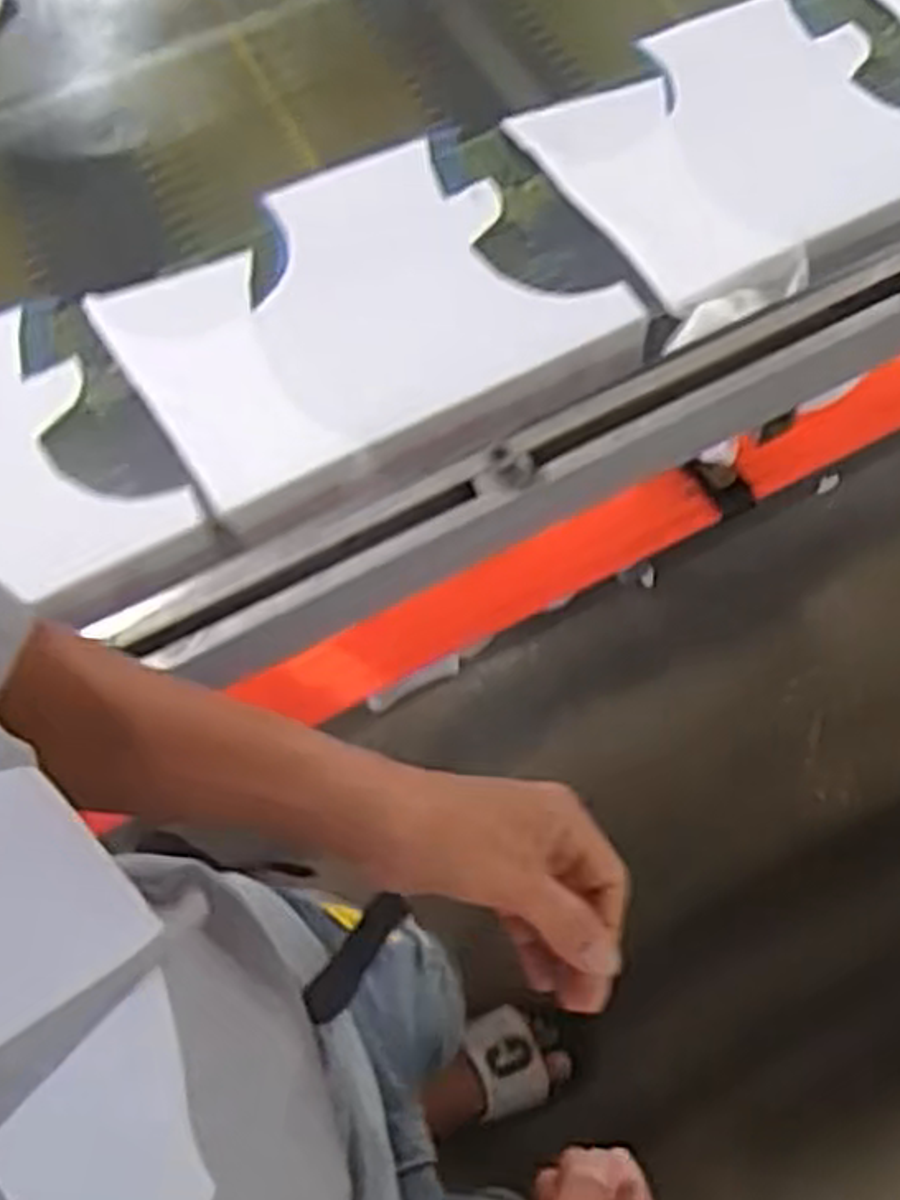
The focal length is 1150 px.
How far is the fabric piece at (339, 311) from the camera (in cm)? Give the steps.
Opposite edges: (193, 484), (624, 285)
Physical span: about 41.5 cm
Span in the image = sqrt((624 - 193)^2 + (484 - 285)^2) = 475 px
Depth = focal length * physical span / span in the image = 1150 * 41.5 / 475 = 100.5 cm
